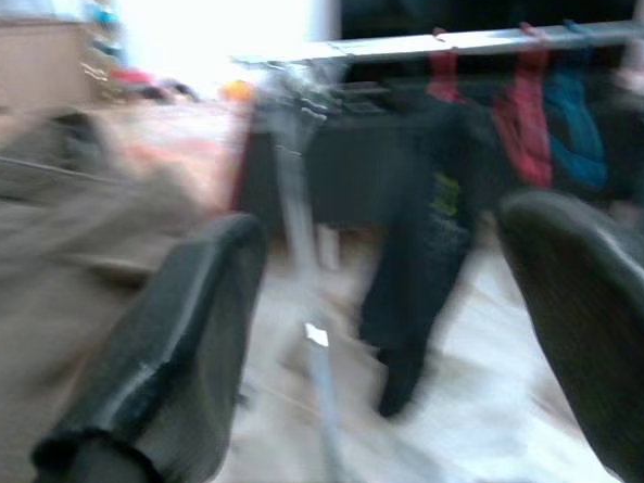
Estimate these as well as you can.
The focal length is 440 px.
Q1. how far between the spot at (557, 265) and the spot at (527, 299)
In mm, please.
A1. 15mm

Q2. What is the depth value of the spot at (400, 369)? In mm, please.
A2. 896mm

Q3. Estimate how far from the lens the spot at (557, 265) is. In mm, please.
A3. 79mm

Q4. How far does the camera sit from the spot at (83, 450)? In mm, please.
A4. 48mm

